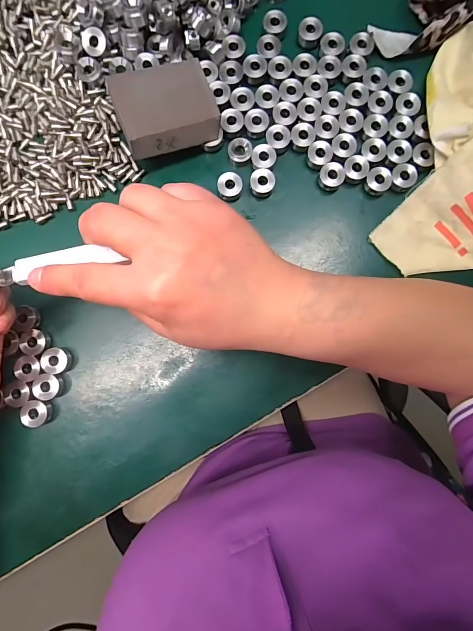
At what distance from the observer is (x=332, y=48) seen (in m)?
0.277

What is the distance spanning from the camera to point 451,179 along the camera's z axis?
0.816 ft

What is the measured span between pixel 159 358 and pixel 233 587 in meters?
0.158

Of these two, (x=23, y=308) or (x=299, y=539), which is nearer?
(x=299, y=539)

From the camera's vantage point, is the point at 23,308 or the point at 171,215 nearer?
the point at 171,215

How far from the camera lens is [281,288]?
0.611 feet

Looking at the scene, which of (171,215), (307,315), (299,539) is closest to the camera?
(171,215)

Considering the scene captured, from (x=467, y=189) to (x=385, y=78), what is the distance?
113 millimetres

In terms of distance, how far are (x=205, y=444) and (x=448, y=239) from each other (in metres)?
0.246

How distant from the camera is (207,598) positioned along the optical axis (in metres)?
0.212

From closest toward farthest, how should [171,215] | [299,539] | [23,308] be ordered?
[171,215] → [299,539] → [23,308]

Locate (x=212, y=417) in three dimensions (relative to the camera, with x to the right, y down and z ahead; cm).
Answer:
(-1.8, 7.9, 26.1)

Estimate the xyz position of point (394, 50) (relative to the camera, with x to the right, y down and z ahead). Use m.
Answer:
(0.131, -0.221, 0.281)

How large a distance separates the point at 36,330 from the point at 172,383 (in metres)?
0.112

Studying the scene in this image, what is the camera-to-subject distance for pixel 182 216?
0.166 m

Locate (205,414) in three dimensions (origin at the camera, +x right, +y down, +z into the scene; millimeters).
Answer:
(-24, 76, 262)

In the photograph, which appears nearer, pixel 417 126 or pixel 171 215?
pixel 171 215

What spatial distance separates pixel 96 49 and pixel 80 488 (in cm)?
34.5

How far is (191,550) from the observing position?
0.240 m

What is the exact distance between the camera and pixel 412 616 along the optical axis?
185 mm

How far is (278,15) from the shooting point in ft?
0.899

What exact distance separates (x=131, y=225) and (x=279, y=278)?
82 mm

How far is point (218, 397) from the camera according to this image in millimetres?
262
